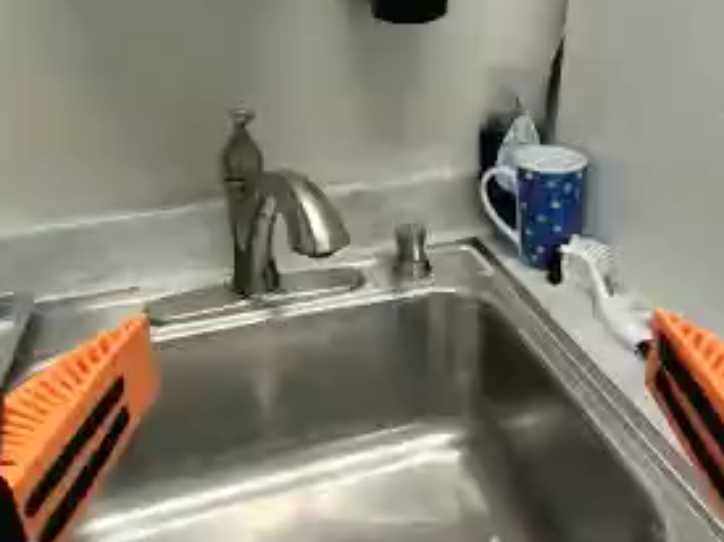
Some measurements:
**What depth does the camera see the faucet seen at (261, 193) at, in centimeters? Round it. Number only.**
62

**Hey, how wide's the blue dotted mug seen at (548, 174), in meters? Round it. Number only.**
0.14

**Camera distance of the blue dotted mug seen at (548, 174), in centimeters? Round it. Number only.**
75

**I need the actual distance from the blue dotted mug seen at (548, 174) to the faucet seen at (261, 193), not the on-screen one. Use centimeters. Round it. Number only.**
34

